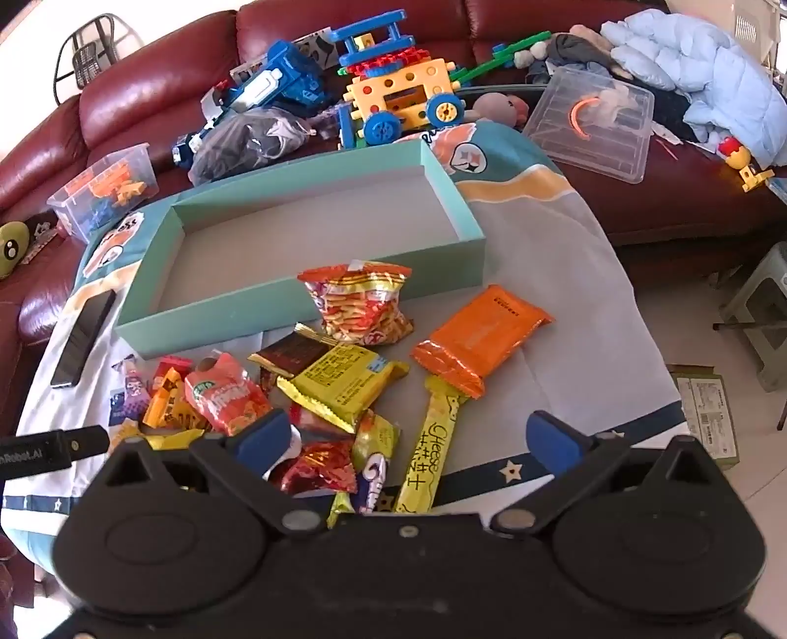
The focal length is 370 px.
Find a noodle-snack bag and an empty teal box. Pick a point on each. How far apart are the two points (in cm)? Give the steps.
Noodle-snack bag: pixel (362, 300), depth ≈ 27.5 cm
Empty teal box: pixel (300, 315), depth ≈ 33.3 cm
Difference in the image plane ≈ 6.6 cm
Depth difference = 33.3 - 27.5 = 5.8 cm
Total distance = √(difference in the image plane² + depth difference²) = √(6.6² + 5.8²) = 8.8 cm
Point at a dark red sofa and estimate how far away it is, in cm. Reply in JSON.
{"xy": [163, 94], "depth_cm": 81.1}
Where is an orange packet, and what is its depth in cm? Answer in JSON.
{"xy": [485, 330], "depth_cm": 29.0}
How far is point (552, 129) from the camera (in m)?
0.69
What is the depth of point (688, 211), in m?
0.63
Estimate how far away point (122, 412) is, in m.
0.27
